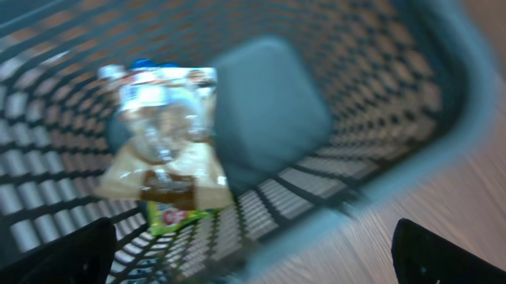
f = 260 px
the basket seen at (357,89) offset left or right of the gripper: Right 140 millimeters
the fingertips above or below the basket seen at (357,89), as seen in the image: Below
